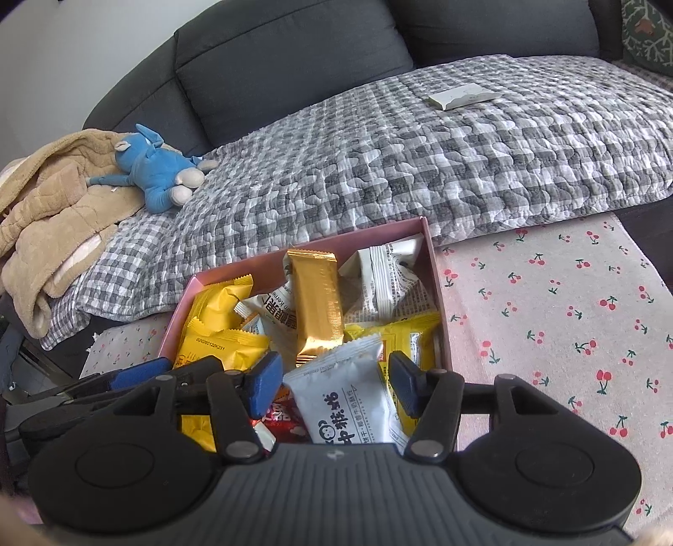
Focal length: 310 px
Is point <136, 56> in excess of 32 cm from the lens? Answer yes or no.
yes
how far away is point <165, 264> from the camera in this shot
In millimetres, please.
Around 394 mm.
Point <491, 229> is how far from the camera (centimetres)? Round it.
Close to 24 cm.
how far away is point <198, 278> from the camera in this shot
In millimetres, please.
That's 324 mm.
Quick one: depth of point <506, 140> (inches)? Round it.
I'd estimate 10 in.
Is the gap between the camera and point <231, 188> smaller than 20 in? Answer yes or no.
yes
